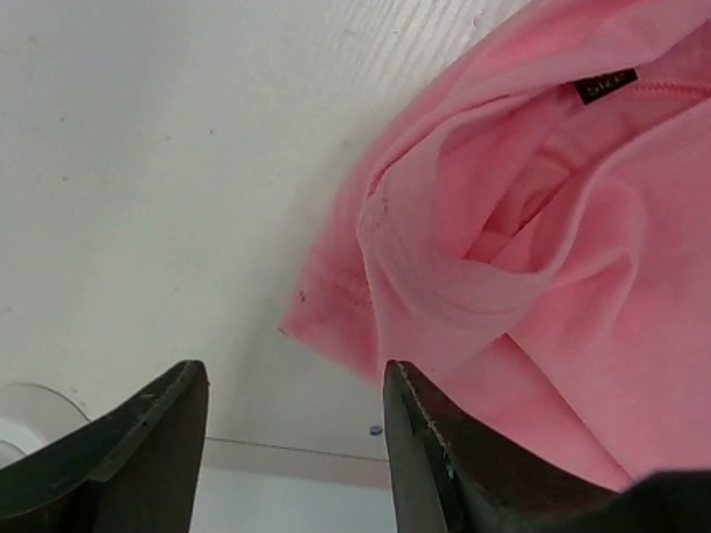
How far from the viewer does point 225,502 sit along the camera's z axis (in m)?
0.244

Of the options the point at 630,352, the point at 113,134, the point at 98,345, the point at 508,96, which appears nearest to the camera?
the point at 508,96

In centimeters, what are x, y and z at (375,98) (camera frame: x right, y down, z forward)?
(0.6, -5.6, 22.0)

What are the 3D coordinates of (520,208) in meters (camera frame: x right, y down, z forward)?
(0.053, -0.019, 0.214)

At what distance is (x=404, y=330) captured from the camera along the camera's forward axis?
0.182 m

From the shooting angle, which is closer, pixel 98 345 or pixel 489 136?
pixel 489 136

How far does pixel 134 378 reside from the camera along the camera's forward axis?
10.02 inches

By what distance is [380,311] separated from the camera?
0.182 meters

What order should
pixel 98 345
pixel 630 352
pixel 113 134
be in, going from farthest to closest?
1. pixel 98 345
2. pixel 113 134
3. pixel 630 352

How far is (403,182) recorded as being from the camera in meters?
0.173

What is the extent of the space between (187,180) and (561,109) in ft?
0.420

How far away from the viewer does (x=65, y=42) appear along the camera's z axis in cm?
22.4

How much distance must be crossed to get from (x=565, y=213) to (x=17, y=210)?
19.6cm

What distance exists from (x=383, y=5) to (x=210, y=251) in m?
0.103

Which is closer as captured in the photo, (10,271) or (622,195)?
(622,195)

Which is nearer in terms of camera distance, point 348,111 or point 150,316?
point 348,111

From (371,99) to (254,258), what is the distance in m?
0.070

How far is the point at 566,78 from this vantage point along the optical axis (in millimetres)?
179

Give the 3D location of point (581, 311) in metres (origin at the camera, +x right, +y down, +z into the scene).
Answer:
(0.068, 0.013, 0.201)

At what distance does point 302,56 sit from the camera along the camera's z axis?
21.9 cm

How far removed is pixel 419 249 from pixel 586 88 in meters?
0.071

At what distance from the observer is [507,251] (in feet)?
0.680

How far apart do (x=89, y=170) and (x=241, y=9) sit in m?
0.080
